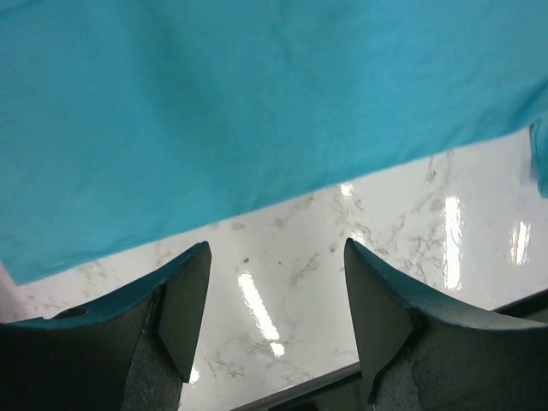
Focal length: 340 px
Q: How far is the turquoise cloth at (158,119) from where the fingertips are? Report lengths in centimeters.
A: 11.2
